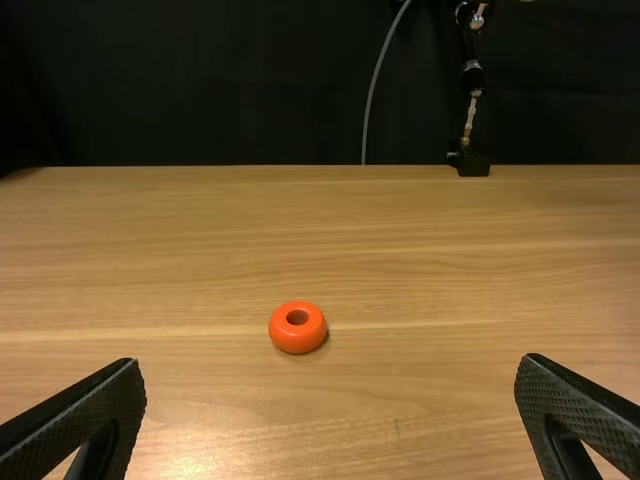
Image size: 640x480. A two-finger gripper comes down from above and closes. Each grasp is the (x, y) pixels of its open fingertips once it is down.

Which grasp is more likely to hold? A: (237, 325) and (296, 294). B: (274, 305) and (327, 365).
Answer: B

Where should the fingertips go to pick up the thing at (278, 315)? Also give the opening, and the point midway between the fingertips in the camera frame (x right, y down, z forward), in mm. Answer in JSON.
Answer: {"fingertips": [[255, 335], [338, 332]], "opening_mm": 63, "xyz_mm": [-20, 73, 299]}

